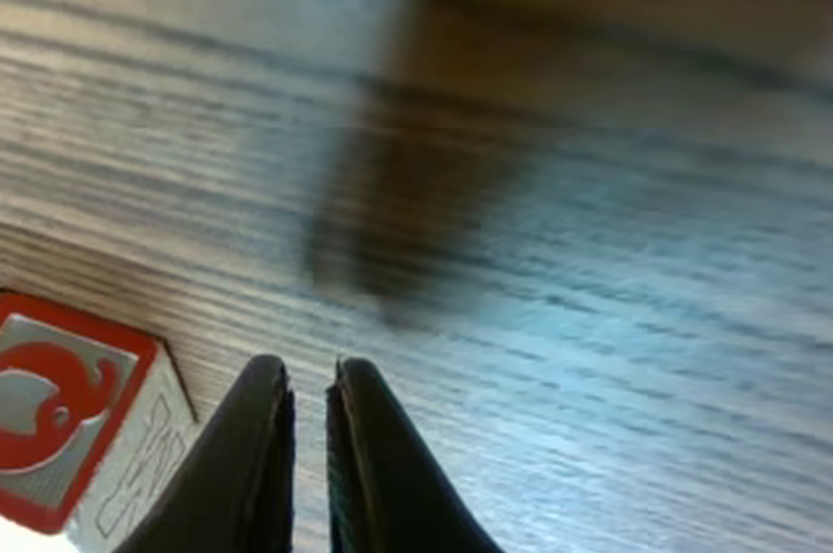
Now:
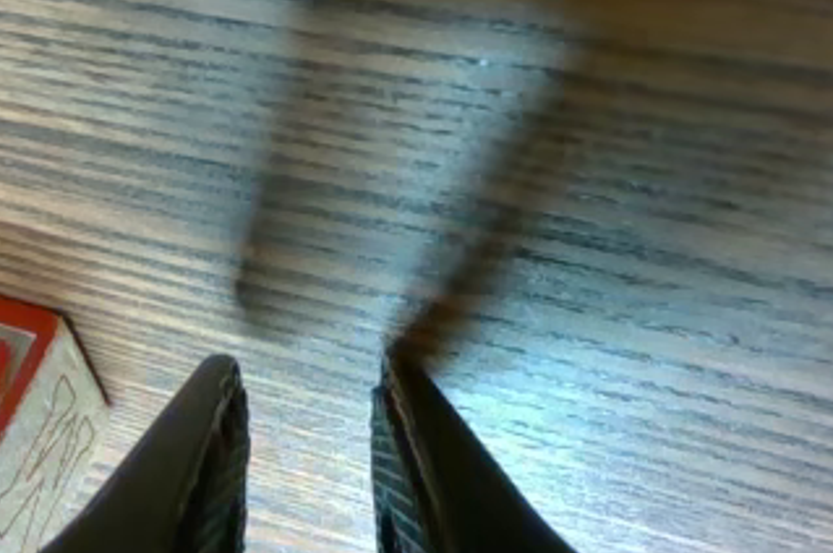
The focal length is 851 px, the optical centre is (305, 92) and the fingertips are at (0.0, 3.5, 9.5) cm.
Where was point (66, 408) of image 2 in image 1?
[162, 424]
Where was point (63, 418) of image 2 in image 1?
[159, 433]
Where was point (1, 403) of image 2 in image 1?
[108, 417]
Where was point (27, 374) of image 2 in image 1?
[131, 392]
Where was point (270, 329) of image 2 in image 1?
[329, 356]
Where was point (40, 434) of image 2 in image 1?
[140, 447]
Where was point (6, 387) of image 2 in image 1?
[112, 403]
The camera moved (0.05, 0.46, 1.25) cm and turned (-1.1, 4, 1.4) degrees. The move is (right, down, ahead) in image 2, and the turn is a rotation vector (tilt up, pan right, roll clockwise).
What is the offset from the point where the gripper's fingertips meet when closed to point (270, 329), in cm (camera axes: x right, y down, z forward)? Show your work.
Match in image 1: (329, 356)
Lens distortion: small
Corrected for the turn = (329, 356) rotated by (1.1, -4, -1.4) degrees = (276, 338)
Shift in y = 338 - 329 = 9 px, too small to triangulate
Depth ≈ 9.8 cm
Right of the camera = (x - centre x) · depth / focal length = (270 - 305) · 9.8 / 851 = -0.4 cm
Down from the camera = (y - centre y) · depth / focal length = (329 - 92) · 9.8 / 851 = 2.7 cm
Offset = (right, down, depth) - fingertips = (-0.4, 2.7, 9.8) - (0.0, 3.5, 9.5) = (-0.4, -0.8, 0.3) cm
Between the fingers? maybe
